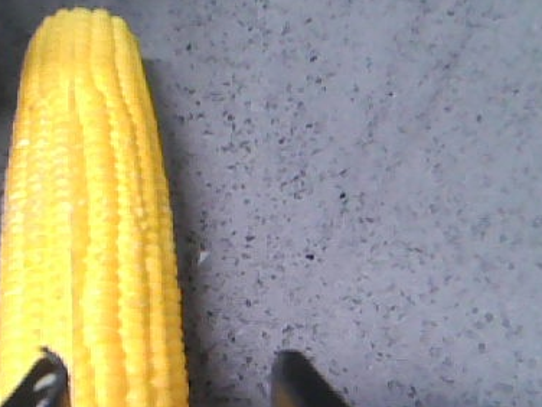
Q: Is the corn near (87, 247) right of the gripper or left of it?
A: left
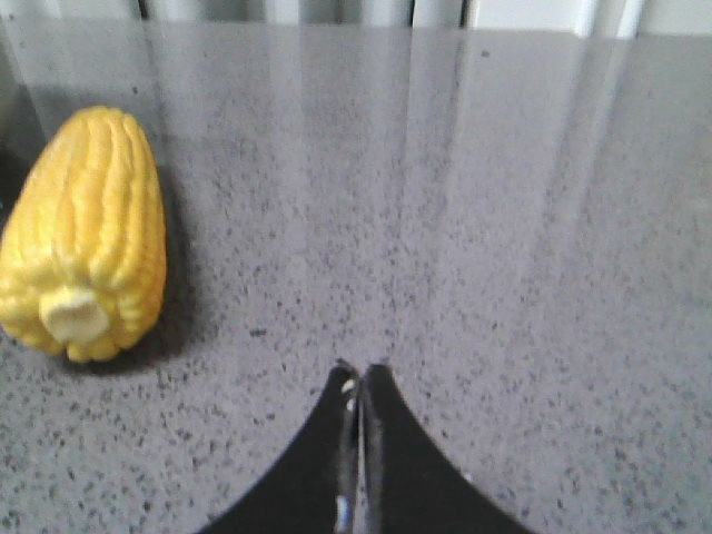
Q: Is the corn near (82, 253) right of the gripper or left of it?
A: left
